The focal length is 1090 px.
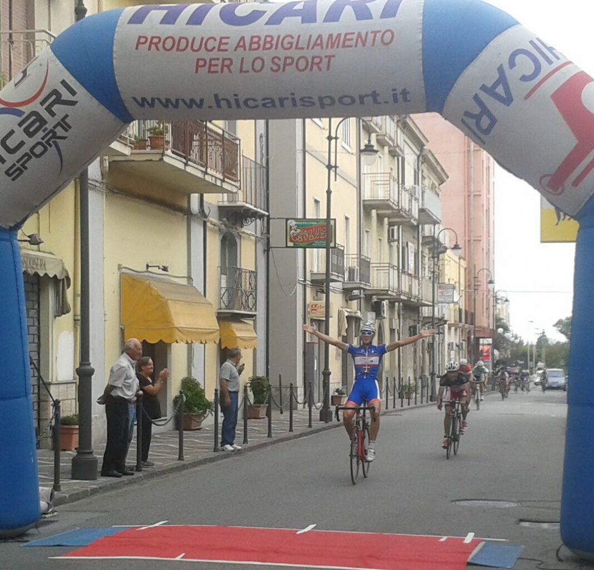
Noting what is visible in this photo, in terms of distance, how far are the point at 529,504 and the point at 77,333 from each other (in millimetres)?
9772

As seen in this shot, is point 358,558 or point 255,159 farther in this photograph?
point 255,159

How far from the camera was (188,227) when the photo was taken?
81.9 feet

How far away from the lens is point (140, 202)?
22.1 metres

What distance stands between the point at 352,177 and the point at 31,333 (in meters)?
25.8

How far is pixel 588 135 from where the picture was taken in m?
8.52

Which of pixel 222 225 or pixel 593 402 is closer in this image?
pixel 593 402

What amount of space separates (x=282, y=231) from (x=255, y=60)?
78.6 ft

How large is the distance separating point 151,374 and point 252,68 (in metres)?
7.44

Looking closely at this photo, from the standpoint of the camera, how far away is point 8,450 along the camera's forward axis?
9.52 m

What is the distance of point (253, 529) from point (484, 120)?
4.20 meters

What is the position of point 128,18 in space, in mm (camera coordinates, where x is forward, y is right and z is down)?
(9508, -1467, -2315)

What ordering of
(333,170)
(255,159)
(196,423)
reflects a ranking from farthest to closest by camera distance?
(333,170) > (255,159) > (196,423)

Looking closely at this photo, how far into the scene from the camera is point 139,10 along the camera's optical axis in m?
9.61

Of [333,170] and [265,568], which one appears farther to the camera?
[333,170]

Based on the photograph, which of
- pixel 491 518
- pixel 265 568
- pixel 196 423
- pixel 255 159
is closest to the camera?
pixel 265 568

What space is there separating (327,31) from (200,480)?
7322mm

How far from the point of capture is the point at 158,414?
1580cm

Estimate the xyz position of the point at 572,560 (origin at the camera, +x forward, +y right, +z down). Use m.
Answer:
(8.60, 2.16, 2.16)

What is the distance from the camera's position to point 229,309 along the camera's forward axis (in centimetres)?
2717

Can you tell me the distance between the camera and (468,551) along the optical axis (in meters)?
8.84

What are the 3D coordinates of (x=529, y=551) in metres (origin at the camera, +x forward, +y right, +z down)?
(9.00, 1.91, 2.20)

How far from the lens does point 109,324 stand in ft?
67.8
